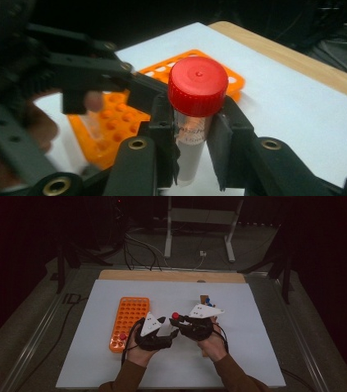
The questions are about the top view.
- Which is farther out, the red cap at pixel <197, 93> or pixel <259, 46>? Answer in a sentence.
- Between the red cap at pixel <197, 93> and pixel <259, 46>, the object deeper in the scene is pixel <259, 46>.
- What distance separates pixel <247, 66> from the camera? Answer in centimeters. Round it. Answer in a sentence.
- Along the camera's viewing axis, pixel <247, 66> is 44cm out.
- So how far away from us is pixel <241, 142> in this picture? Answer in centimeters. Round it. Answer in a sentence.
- From where the picture was taken, pixel <241, 142> is about 7cm away.
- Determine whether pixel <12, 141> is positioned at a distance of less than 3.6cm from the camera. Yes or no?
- No.
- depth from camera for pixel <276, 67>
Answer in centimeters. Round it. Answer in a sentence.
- The depth of pixel <276, 67> is 43cm.
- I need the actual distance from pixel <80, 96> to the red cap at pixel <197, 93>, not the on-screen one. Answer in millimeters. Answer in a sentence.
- A string stretched from pixel <80, 96> to the red cap at pixel <197, 93> would measure 107mm.
